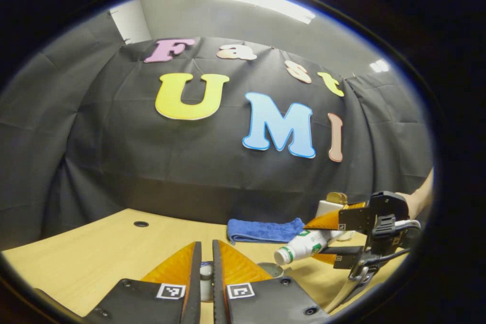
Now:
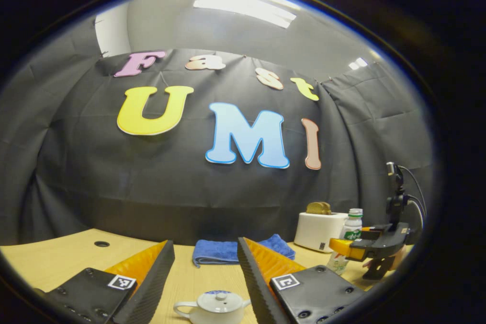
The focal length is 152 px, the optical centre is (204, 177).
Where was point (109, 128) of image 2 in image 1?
[147, 112]
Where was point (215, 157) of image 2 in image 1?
[251, 143]
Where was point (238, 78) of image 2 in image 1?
[269, 70]
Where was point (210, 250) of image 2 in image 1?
[243, 229]
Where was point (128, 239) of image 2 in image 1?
[166, 219]
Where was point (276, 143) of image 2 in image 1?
[304, 134]
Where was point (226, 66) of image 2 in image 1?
[257, 57]
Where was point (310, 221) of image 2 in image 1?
[328, 209]
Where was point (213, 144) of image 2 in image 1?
[249, 130]
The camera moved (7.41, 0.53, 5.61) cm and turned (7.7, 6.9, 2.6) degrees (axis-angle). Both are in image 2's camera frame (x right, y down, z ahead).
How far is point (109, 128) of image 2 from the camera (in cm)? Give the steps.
In image 1: (147, 112)
Lens distortion: too large to triangulate
Depth by eye ≈ 56.9 cm
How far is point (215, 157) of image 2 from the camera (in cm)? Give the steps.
In image 1: (251, 143)
Lens distortion: too large to triangulate
Depth by eye ≈ 59.7 cm
